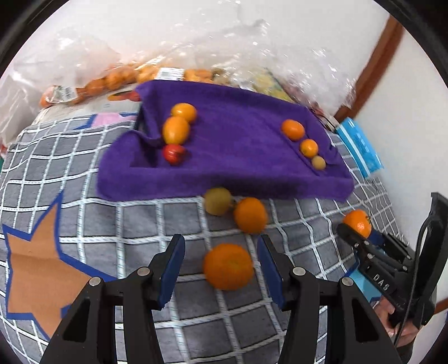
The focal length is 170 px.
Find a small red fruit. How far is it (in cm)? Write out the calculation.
Pixel: (175, 153)
Opposite edges: (162, 151), (184, 157)
Apparent size = sqrt((184 - 162)^2 + (157 - 151)^2) = 23 px
Physical size ≈ 2.5 cm
Depth = focal length * physical size / apparent size = 170 * 2.5 / 23 = 18.5 cm
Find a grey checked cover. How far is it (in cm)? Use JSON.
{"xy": [206, 324], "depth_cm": 11.2}
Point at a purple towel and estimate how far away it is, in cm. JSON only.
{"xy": [240, 151], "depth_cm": 22.8}
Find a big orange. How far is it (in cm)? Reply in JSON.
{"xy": [227, 267], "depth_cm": 12.1}
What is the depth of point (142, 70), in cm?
26.7
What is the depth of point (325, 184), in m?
0.21
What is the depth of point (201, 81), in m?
0.28
